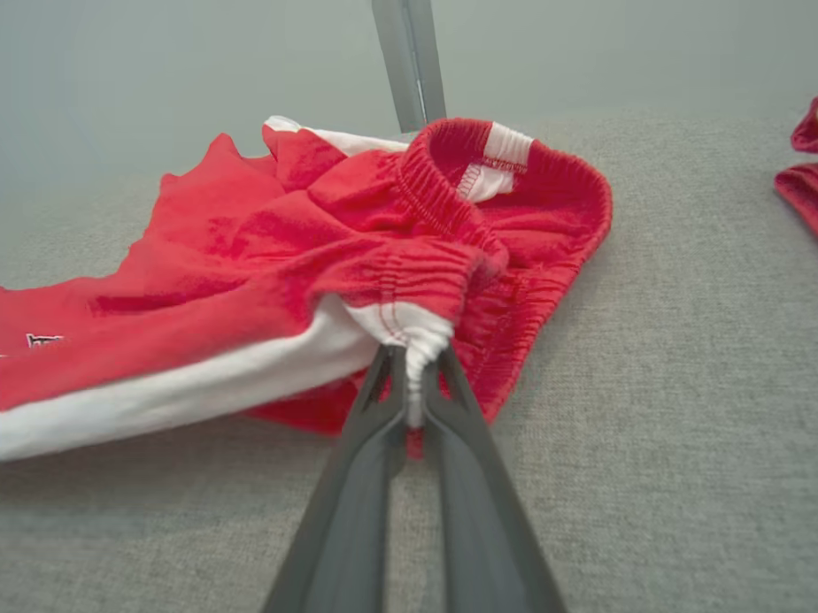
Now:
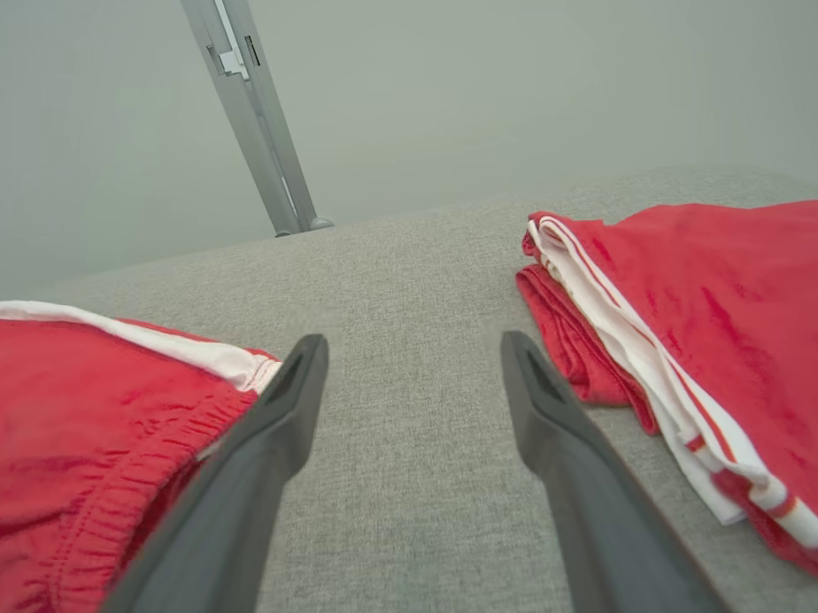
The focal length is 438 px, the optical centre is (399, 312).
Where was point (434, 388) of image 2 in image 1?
[681, 298]
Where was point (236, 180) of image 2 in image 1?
[368, 76]
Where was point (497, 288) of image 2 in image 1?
[746, 192]
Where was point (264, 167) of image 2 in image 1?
[399, 61]
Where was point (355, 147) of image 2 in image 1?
[504, 40]
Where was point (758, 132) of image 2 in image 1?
out of view
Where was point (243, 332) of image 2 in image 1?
hidden
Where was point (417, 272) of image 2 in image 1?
[627, 167]
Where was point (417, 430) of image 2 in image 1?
[668, 343]
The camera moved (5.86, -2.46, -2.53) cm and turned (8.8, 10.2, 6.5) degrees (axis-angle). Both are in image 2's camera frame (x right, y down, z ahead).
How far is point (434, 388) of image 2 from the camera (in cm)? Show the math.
In image 1: (681, 298)
Lens distortion: small
Corrected for the turn = (681, 298) rotated by (-8.8, -10.2, -6.5) degrees = (582, 339)
Disparity in x = 582 - 434 = 148 px
Pixels from centre = 582 - 399 = 183 px
Depth = (focal length × move right - pixels from centre × move ahead) / disparity = (438 × 5.86 - 183 × (-2.53)) / 148 = (2566.68 - (-462.99)) / 148 = 3029.67 / 148 = 20.5 cm
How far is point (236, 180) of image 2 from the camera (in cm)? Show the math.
In image 1: (368, 76)
Lens distortion: small
Corrected for the turn = (368, 76) rotated by (-8.8, -10.2, -6.5) degrees = (270, 160)
Disparity in x = 270 - 236 = 34 px
Pixels from centre = 270 - 399 = -129 px
Depth = (focal length × move right - pixels from centre × move ahead) / disparity = (438 × 5.86 - (-129) × (-2.53)) / 34 = (2566.68 - 326.37) / 34 = 2240.31 / 34 = 65.9 cm
